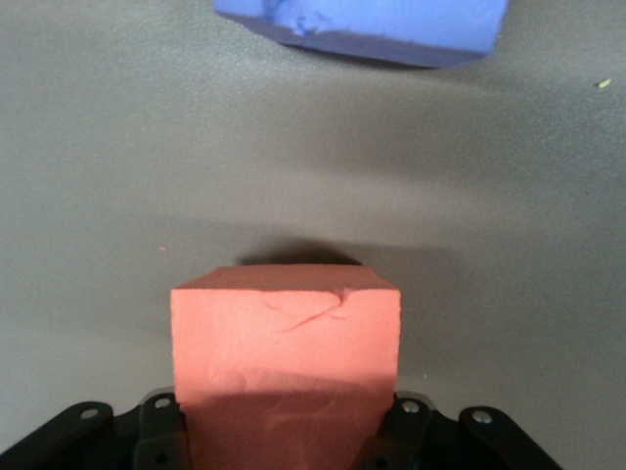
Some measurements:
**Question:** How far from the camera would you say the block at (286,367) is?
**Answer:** Estimated at 108 mm.

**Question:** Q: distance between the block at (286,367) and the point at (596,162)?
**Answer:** They're about 132 mm apart.

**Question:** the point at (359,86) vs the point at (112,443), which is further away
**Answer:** The farther one is the point at (359,86).

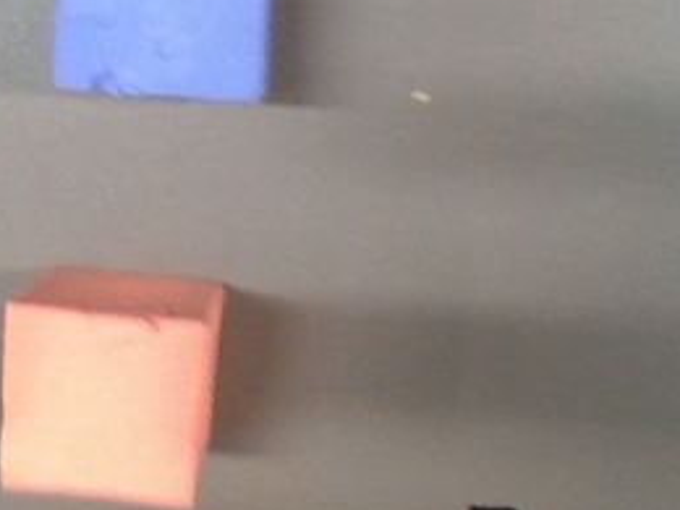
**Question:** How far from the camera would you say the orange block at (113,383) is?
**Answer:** Estimated at 311 mm.

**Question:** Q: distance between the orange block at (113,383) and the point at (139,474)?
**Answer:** They're about 30 mm apart.

